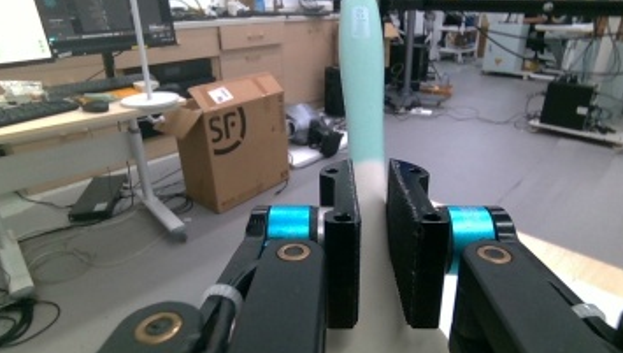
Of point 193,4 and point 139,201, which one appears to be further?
point 193,4

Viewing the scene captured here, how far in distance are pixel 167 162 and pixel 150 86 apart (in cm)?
115.3

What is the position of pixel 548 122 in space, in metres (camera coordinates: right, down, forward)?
(1.816, -0.417, 2.801)

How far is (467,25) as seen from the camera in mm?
5510

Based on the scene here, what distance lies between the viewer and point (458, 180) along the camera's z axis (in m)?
2.22

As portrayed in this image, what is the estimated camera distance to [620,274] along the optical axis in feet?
1.80

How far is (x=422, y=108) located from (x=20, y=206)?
3.06 m

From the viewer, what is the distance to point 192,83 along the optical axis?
2.65 meters

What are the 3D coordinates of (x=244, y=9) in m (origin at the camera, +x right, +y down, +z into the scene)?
(-0.523, -1.321, 3.041)

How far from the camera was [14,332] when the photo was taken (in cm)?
132.2

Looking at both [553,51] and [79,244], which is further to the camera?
[553,51]

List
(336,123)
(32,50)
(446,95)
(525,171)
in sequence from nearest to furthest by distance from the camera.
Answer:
(32,50)
(525,171)
(336,123)
(446,95)

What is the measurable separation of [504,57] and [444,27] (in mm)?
1149

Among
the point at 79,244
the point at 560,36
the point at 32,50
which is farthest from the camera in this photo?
the point at 560,36

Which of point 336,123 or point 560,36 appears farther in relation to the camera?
point 560,36

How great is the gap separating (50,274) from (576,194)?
2577 mm

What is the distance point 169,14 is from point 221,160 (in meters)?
0.69

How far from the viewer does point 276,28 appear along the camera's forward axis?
2.99 m

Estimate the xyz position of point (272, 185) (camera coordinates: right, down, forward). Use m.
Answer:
(-0.217, 0.050, 2.199)

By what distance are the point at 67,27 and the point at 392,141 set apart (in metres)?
2.03

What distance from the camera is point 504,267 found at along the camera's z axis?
6.3 cm

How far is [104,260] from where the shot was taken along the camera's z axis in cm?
165.4

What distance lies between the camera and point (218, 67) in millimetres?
2753
